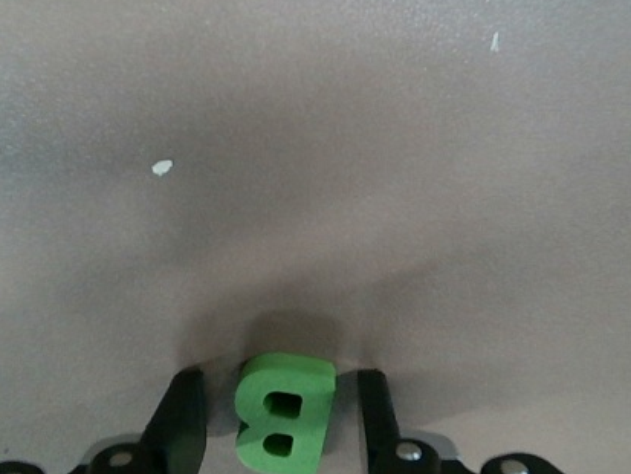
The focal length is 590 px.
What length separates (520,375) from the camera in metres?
0.16

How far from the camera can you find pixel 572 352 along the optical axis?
0.511ft

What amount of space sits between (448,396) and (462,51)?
0.09m

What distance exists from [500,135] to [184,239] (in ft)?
0.26

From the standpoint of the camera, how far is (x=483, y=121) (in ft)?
0.45

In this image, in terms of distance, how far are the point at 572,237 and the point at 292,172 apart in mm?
71

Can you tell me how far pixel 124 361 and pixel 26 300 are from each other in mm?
29

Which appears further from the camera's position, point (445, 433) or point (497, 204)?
point (445, 433)

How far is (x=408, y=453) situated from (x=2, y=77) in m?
0.12

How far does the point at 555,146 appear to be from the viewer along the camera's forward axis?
0.14 metres

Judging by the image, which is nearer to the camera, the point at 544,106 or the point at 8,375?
the point at 544,106

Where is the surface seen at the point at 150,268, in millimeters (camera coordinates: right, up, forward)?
(-41, -8, 148)

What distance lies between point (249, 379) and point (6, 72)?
0.304ft

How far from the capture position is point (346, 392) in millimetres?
159

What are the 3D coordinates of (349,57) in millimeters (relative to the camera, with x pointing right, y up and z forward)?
(8, 41, 132)

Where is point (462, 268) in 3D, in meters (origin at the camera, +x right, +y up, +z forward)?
(0.037, -0.008, 0.148)

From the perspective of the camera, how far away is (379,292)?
150 mm

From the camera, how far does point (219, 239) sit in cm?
14.6

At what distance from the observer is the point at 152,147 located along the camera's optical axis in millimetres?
138

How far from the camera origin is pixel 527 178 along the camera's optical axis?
0.461ft

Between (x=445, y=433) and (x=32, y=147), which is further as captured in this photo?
(x=445, y=433)
